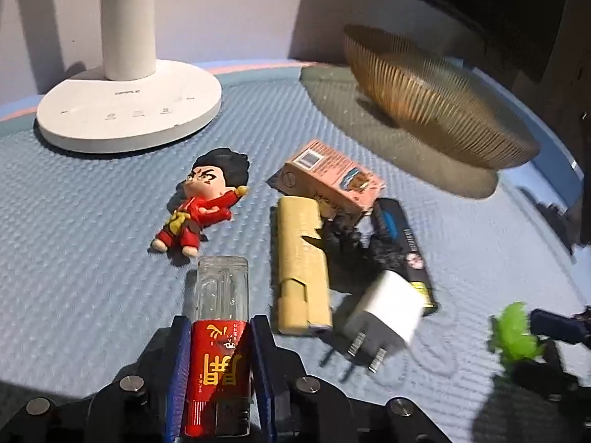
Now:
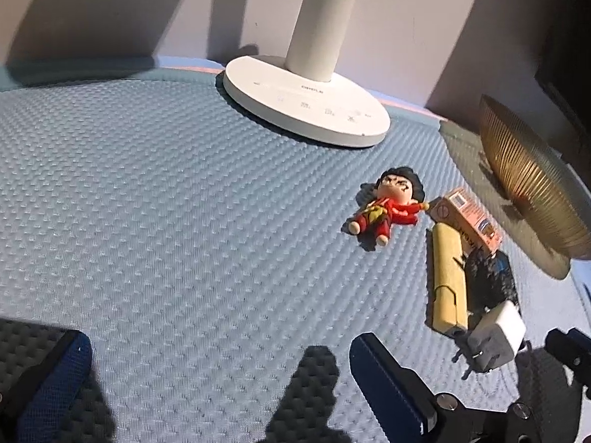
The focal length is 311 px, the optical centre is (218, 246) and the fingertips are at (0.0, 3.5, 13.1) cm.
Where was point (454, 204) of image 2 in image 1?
[301, 167]
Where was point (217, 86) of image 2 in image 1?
[34, 127]
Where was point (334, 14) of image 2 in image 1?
[133, 4]
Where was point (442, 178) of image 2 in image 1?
[301, 134]
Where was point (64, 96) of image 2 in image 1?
out of view
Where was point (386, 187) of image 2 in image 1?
[188, 185]
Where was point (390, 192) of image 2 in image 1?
[194, 190]
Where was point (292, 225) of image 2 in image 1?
[91, 267]
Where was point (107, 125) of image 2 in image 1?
out of view
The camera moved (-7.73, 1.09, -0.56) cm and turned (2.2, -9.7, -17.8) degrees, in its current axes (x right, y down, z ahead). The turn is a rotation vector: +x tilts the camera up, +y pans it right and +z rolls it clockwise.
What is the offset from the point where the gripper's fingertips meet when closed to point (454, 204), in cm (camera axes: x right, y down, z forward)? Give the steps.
Match in image 1: (301, 167)
Lens distortion: too large to triangulate
Depth ≈ 16.9 cm
Right of the camera ≈ 16.4 cm
Down from the camera ≈ -2.9 cm
From the fingertips = (right, down, depth) − fingertips = (16.4, -2.9, 16.9) − (0.0, 3.5, 13.1) = (16.4, -6.4, 3.8) cm
Is that point where the fingertips would close? no
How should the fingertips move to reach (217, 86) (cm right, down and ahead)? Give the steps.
Match in image 1: (34, 127)
Lens distortion: too large to triangulate
Depth ≈ 24.1 cm
Right of the camera ≈ 0.0 cm
Down from the camera ≈ -13.6 cm
From the fingertips = (right, down, depth) − fingertips = (0.0, -13.6, 24.1) − (0.0, 3.5, 13.1) = (0.0, -17.1, 11.0) cm
Is that point where the fingertips would close? no
